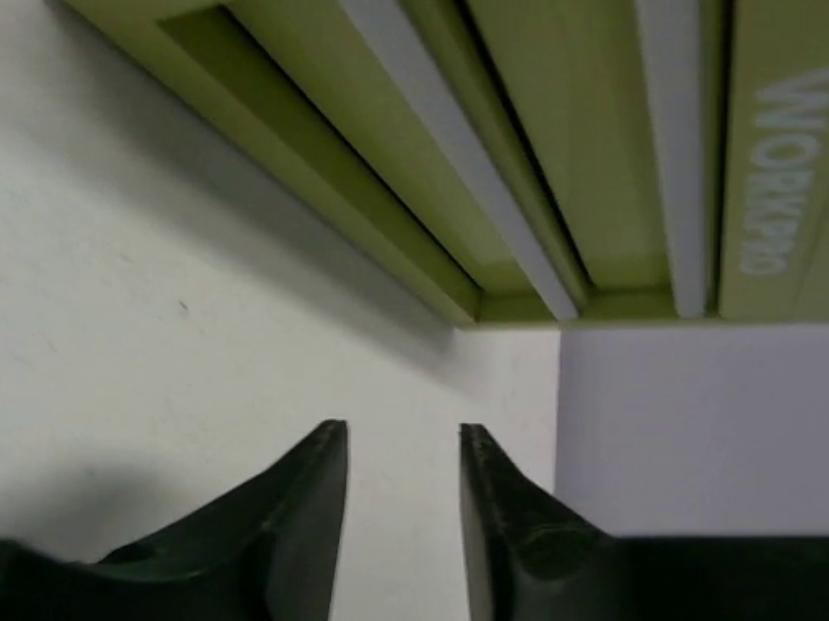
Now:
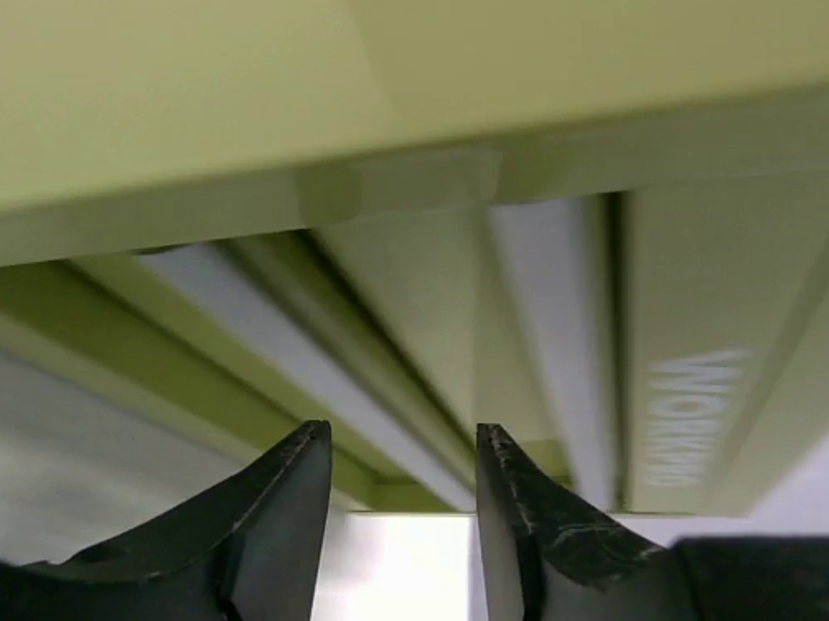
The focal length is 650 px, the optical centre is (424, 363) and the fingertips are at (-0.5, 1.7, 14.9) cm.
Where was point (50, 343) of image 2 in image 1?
[242, 112]
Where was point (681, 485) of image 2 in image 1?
[773, 271]
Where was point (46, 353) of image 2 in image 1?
[237, 124]
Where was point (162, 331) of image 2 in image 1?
[309, 104]
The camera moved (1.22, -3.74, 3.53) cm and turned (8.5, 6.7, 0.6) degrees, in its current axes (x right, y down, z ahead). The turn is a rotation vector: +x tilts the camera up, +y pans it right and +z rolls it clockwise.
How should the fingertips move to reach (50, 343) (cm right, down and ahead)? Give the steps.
Match in image 1: (242, 112)
Lens distortion: small
Corrected for the turn = (242, 112) rotated by (-8.5, -6.7, -0.6) degrees = (165, 212)
Shift in y = 212 - 343 = -131 px
Pixels from centre = 212 - 363 = -151 px
Depth = (focal length * move down - pixels from centre * move ahead) / shift = (650 * (-3.74) - (-151) * 3.53) / (-131) = (-2431 - (-533.03)) / (-131) = -1897.97 / (-131) = 14.5 cm
Right of the camera = (x - centre x) * depth / focal length = (50 - 424) * 14.5 / 650 = -8.3 cm
Down from the camera = (y - centre y) * depth / focal length = (343 - 363) * 14.5 / 650 = -0.4 cm
Offset = (right, down, depth) - fingertips = (-8.3, -0.4, 14.5) - (-0.5, 1.7, 14.9) = (-7.8, -2.1, -0.4) cm
Would closing now pinch that exact spot? no
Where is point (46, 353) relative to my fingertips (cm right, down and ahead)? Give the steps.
Match in image 1: (237, 124)
Lens distortion: small
Corrected for the turn = (237, 124) rotated by (-8.5, -6.7, -0.6) degrees = (159, 224)
Shift in y = 224 - 353 = -129 px
Pixels from centre = 224 - 363 = -139 px
Depth = (focal length * move down - pixels from centre * move ahead) / shift = (650 * (-3.74) - (-139) * 3.53) / (-129) = (-2431 - (-490.67)) / (-129) = -1940.33 / (-129) = 15.0 cm
Right of the camera = (x - centre x) * depth / focal length = (46 - 424) * 15.0 / 650 = -8.7 cm
Down from the camera = (y - centre y) * depth / focal length = (353 - 363) * 15.0 / 650 = -0.2 cm
Offset = (right, down, depth) - fingertips = (-8.7, -0.2, 15.0) - (-0.5, 1.7, 14.9) = (-8.2, -1.9, 0.1) cm
Would closing now pinch that exact spot? no
